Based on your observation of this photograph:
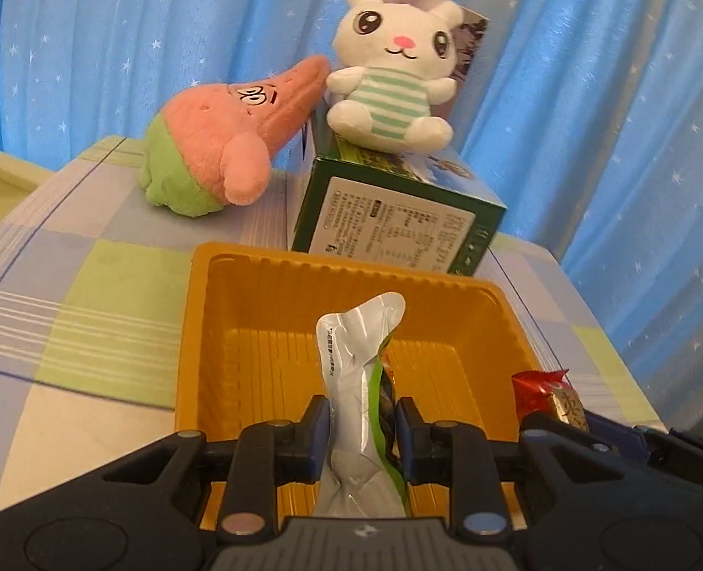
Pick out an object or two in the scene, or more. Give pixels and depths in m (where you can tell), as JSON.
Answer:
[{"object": "blue curtain", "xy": [625, 122]}, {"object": "table", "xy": [72, 310], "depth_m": 0.284}]

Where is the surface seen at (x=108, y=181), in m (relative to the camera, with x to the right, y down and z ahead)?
(-0.299, -0.130, 0.435)

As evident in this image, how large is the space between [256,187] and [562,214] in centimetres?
55.7

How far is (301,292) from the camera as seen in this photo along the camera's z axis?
12.67 inches

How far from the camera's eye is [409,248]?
0.41m

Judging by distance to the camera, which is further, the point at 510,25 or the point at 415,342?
the point at 510,25

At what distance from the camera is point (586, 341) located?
1.642 feet

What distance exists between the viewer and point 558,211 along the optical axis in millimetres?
679

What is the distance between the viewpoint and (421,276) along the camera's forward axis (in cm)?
34.6

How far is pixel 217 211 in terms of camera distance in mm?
456

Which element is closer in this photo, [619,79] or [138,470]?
[138,470]

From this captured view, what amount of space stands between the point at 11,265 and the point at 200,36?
52.5 centimetres

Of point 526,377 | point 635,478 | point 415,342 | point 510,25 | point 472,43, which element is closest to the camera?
point 635,478

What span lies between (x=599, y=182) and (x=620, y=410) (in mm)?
454

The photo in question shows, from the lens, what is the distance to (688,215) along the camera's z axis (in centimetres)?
61.3

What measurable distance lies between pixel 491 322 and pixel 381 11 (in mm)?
312

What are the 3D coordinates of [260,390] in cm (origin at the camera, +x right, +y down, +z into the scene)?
(-6.7, 7.7, 29.2)

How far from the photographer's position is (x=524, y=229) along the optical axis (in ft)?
2.44
